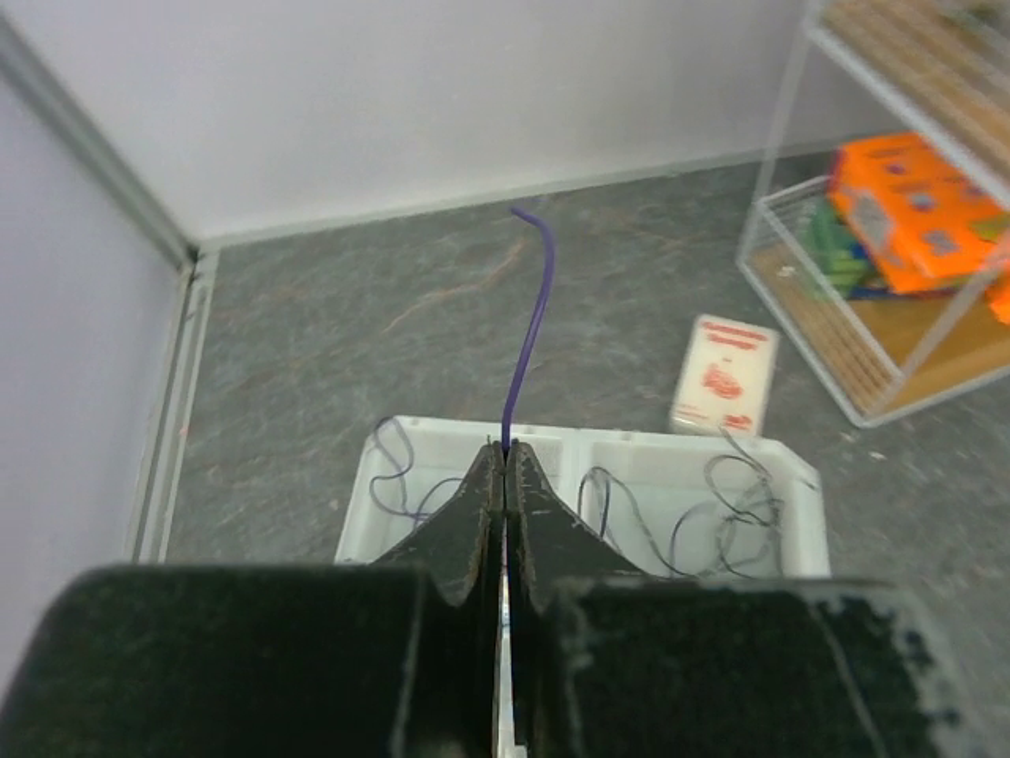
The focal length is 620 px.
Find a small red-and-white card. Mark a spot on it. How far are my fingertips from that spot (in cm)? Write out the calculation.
Where the fingertips would meet: at (504, 461), depth ~ 14.9 cm
Small red-and-white card: at (728, 370), depth ~ 51.8 cm
Ahead = object depth - fingertip depth = 51.8 - 14.9 = 36.9 cm
Right of the fingertips ~ 18.1 cm
Down from the fingertips ~ -2.8 cm
Distance = sqrt(ahead**2 + right**2 + down**2) = sqrt(36.9**2 + 18.1**2 + (-2.8)**2) = 41.2 cm
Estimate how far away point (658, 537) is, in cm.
48.0
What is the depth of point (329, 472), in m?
0.546
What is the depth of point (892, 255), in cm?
47.0
